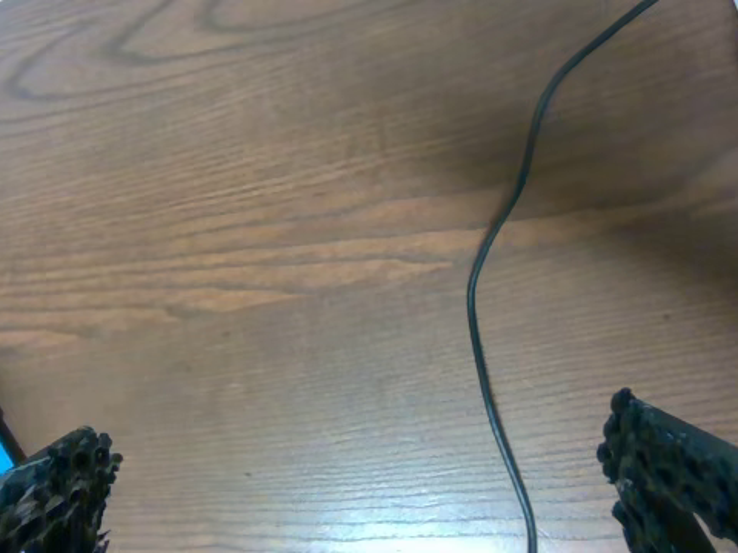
Operator: What's the z-distance of the spot at pixel <684, 241> from the camera? Answer in cm.
Robot: 29.9 cm
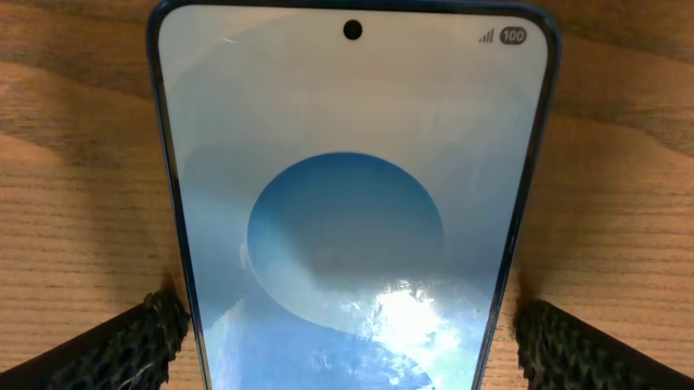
Operator: What's the z-distance of the spot at pixel <209, 339> from the camera? Answer in cm.
Robot: 9.0 cm
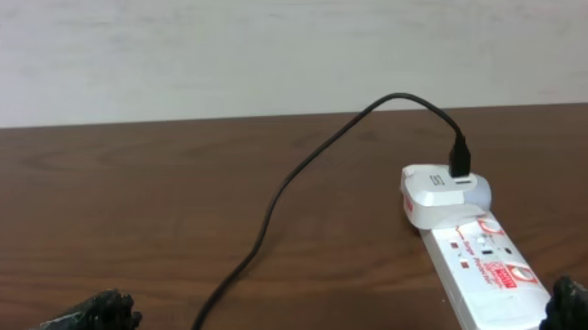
Operator: What's the z-distance of the spot at pixel <526, 62> from the camera? Answer in cm.
Robot: 59.3 cm
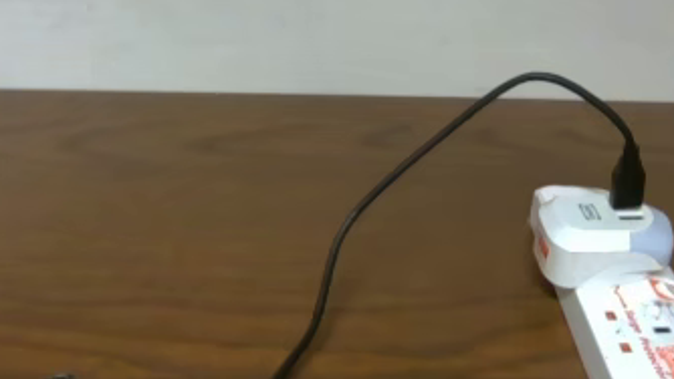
Operator: What's the z-distance of the spot at pixel <580, 303> from the camera? Answer in cm.
Robot: 32.2 cm
